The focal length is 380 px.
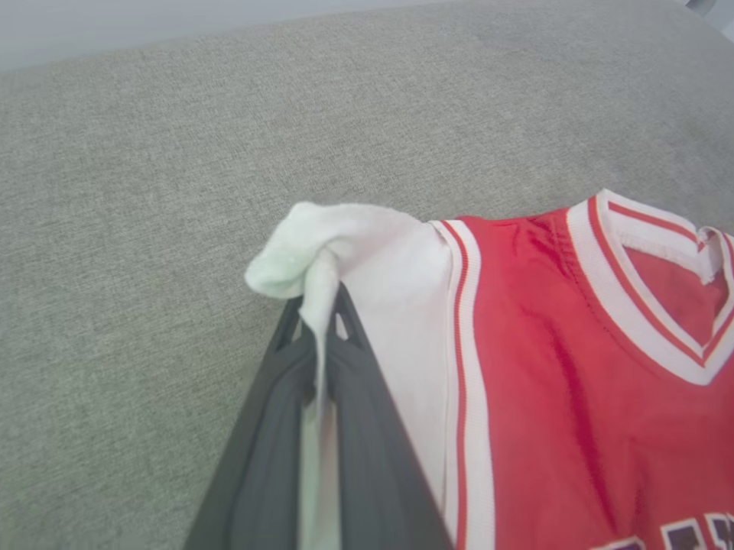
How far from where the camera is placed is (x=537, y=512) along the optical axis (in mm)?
145

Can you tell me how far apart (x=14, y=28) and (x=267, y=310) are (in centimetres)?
38.1

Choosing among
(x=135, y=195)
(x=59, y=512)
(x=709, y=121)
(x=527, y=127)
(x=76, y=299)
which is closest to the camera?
(x=59, y=512)

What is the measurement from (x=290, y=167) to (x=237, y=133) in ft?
0.125

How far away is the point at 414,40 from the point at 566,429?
269 mm

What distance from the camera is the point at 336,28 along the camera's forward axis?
0.872 feet

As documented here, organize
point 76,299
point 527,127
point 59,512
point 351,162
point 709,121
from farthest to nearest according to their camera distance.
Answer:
point 709,121, point 527,127, point 351,162, point 76,299, point 59,512

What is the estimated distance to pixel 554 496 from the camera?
0.484ft

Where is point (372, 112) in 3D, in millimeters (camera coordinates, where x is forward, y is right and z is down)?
(226, 3, -100)

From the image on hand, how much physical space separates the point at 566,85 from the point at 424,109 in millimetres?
125

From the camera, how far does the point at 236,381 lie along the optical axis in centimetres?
14.5

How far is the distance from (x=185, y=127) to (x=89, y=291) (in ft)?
0.335

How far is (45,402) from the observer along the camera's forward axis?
128mm

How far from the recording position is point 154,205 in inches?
6.70

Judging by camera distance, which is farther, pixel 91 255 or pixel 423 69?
pixel 423 69

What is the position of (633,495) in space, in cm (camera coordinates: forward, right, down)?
(15.0, 10.4, 8.6)

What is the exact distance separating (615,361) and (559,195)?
0.326ft

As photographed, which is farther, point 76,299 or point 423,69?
point 423,69

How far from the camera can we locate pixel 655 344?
7.05 inches

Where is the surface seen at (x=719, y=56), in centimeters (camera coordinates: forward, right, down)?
(37.8, 36.2, -22.4)

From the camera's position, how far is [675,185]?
0.831 ft

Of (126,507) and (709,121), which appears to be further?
(709,121)

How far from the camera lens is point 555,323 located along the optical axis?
181 mm
